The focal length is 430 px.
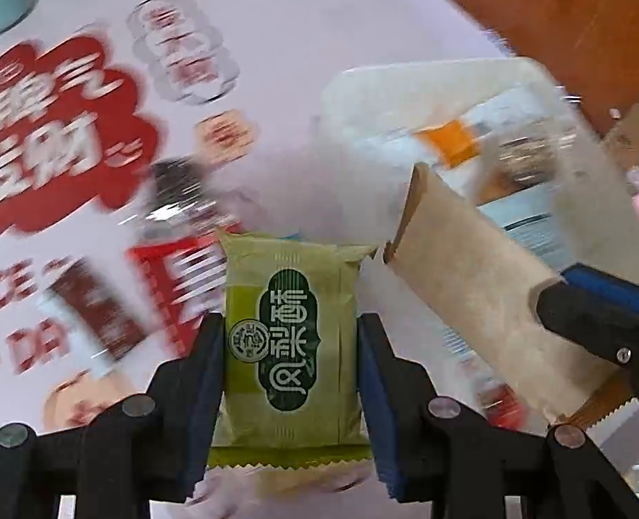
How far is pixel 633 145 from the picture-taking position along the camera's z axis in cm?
118.0

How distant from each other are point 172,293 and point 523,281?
0.236m

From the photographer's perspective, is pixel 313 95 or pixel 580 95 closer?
pixel 313 95

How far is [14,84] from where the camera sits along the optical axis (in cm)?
35.5

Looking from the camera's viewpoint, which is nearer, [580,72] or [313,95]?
[313,95]

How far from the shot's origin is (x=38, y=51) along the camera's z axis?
1.254ft

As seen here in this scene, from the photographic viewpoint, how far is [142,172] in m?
0.334

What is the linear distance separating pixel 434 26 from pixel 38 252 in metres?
0.530

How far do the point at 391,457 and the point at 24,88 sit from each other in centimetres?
48.6

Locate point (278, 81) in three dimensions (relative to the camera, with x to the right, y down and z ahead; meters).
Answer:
(-0.040, -0.179, 0.404)

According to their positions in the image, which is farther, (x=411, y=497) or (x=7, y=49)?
(x=7, y=49)

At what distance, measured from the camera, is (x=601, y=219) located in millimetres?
333

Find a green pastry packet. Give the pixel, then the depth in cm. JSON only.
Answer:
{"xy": [291, 339], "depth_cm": 10.9}

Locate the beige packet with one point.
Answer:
(475, 284)

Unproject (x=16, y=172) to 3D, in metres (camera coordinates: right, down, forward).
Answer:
(-0.275, -0.073, 0.312)

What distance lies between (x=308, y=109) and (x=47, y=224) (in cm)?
26.0

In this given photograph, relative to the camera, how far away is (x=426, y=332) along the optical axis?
11.88 inches

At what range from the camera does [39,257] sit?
286mm

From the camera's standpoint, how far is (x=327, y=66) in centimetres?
42.4
